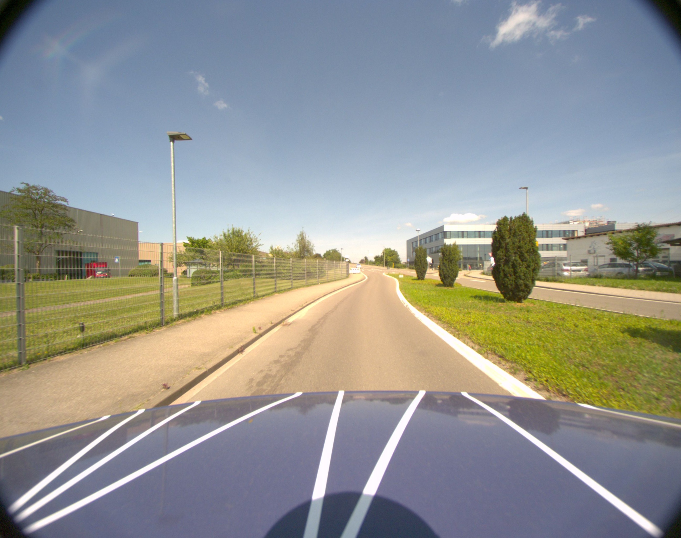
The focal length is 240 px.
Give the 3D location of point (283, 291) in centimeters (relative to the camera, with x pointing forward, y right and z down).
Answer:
(1446, -356, 122)

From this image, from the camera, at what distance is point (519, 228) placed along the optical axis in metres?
8.18

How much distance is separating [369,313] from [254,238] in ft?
56.9

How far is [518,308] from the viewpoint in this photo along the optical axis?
8.45 m

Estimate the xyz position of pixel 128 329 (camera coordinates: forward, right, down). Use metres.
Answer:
(5.62, -5.02, 1.36)

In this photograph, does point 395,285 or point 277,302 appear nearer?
point 277,302

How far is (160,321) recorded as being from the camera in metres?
6.55

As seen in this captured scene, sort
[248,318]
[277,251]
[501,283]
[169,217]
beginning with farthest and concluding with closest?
[277,251], [501,283], [248,318], [169,217]

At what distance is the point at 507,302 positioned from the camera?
28.3 feet

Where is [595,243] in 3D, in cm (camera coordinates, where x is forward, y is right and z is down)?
(3744, 3969, -434)

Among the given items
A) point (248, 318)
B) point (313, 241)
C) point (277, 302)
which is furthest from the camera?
point (313, 241)

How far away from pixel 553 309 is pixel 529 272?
1471 mm

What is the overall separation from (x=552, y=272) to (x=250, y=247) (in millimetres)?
25399

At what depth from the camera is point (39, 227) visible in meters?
32.6

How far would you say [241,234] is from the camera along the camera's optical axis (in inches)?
876

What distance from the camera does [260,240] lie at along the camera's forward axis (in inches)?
929

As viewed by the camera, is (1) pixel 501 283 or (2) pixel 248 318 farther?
(1) pixel 501 283

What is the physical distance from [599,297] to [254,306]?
15.8m

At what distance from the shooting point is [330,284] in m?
21.0

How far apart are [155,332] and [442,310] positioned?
864 cm

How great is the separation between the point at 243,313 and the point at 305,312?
2.24 m

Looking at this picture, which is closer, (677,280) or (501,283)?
(501,283)

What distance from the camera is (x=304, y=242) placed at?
145 ft
